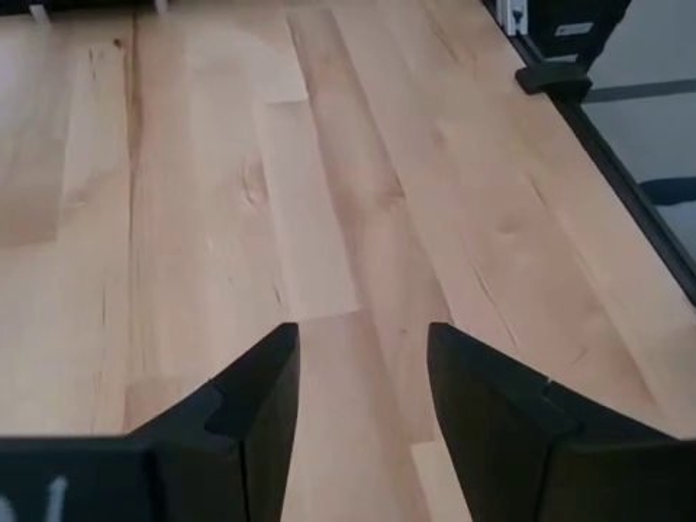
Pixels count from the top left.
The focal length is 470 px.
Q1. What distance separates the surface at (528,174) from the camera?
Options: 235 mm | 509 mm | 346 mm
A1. 346 mm

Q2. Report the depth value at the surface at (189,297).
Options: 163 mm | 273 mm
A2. 273 mm

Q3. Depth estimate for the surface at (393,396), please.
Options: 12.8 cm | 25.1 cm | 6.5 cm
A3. 25.1 cm

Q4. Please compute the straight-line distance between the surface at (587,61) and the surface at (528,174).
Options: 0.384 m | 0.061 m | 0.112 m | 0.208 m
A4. 0.384 m

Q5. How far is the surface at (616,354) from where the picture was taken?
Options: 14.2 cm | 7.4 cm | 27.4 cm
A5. 27.4 cm

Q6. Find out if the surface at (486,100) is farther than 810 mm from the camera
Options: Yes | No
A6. No

